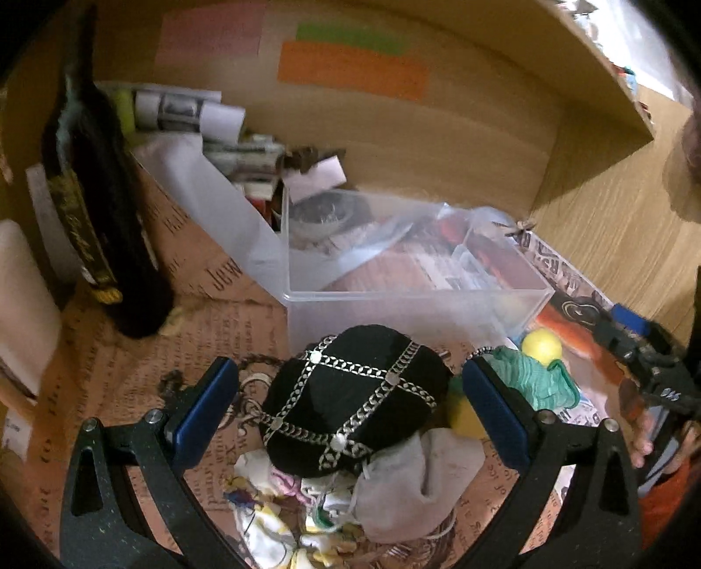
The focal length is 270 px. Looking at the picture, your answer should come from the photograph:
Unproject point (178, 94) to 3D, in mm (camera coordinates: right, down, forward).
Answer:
(-148, -163, 154)

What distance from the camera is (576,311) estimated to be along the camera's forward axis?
0.334 m

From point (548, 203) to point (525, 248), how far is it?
0.113 metres

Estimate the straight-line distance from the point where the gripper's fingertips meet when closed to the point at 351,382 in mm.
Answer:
22

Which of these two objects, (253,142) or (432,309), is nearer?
(432,309)

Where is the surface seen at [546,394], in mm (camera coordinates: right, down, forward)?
(164, 93, 165)

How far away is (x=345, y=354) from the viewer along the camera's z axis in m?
0.155

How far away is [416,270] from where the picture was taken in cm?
32.8

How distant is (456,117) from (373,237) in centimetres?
24.2

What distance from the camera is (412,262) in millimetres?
337

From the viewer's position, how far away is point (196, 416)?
68 millimetres

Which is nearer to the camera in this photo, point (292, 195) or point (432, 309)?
point (432, 309)

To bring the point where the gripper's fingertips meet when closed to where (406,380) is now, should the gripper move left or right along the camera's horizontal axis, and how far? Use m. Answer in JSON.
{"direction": "right", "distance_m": 0.032}

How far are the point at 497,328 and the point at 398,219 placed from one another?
18.2cm

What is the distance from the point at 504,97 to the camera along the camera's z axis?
12.36 inches

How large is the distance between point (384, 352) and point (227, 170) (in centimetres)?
21.2

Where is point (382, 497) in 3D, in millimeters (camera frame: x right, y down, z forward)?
(15, 101, 96)

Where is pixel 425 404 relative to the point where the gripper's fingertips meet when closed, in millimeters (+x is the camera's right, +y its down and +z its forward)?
(41, 31, 0)

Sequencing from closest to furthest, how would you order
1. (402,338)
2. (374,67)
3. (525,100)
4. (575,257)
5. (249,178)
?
(402,338) → (249,178) → (374,67) → (525,100) → (575,257)

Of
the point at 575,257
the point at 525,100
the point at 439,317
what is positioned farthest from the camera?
the point at 575,257

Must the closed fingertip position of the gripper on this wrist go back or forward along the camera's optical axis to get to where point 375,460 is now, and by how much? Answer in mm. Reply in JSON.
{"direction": "back", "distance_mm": 20}

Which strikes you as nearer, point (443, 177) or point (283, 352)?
point (283, 352)

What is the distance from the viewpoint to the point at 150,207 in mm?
173

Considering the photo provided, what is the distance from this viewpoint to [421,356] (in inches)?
6.34

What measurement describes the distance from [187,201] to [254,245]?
8.9 cm

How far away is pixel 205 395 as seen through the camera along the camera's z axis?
7.7 centimetres

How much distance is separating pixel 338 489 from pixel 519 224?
575mm
